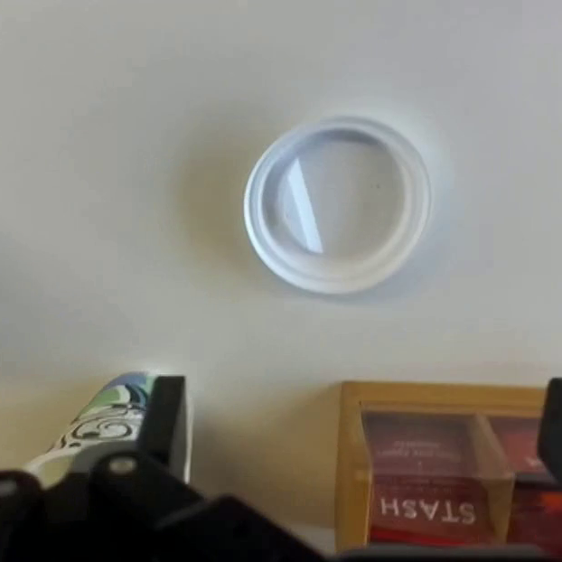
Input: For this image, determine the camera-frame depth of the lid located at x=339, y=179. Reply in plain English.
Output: About 350 mm from the camera.
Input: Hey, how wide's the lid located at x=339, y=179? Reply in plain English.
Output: That'd be about 96 mm.
